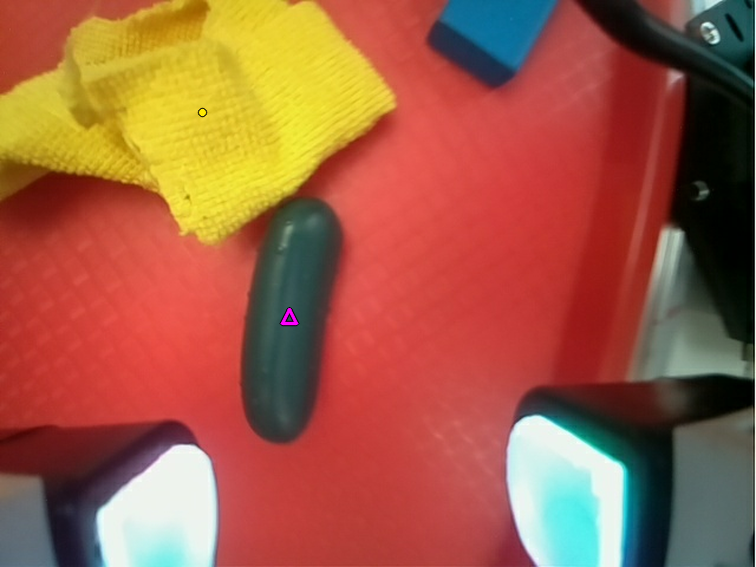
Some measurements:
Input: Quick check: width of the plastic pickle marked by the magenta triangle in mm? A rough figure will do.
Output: 23 millimetres
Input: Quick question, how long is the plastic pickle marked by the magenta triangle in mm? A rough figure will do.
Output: 75 millimetres
